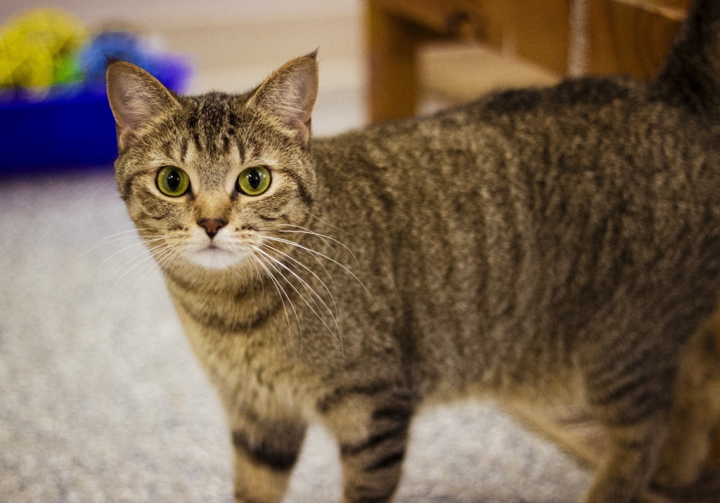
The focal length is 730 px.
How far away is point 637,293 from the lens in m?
1.27

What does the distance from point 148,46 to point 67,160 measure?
57cm

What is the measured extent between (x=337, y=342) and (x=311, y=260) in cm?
14

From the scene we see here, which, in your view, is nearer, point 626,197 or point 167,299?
point 626,197

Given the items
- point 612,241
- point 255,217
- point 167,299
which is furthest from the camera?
point 167,299

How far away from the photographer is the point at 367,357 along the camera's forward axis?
3.83 ft

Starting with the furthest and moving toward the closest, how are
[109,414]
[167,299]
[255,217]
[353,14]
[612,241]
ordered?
[353,14] > [167,299] > [109,414] > [612,241] > [255,217]

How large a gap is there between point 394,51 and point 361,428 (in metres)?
1.44

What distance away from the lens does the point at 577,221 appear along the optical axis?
4.17 feet

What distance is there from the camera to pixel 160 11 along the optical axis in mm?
3535

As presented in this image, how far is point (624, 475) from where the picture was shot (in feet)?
4.62

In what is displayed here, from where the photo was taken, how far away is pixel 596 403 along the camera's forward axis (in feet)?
4.53

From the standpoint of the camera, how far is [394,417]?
120 centimetres

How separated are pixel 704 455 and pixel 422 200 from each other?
84 centimetres

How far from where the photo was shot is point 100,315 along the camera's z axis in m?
2.12

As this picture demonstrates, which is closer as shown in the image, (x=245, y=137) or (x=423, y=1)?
(x=245, y=137)

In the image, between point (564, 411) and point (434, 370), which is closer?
point (434, 370)

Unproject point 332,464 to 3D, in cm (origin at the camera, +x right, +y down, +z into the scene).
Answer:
(-6, 47, 161)

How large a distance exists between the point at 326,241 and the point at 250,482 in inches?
20.1

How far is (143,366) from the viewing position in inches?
75.5

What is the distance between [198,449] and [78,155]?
5.59 feet

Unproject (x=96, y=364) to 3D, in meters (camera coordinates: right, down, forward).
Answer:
(-0.69, 0.30, 1.91)

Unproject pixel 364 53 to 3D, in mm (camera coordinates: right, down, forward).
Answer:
(18, -761, 2809)
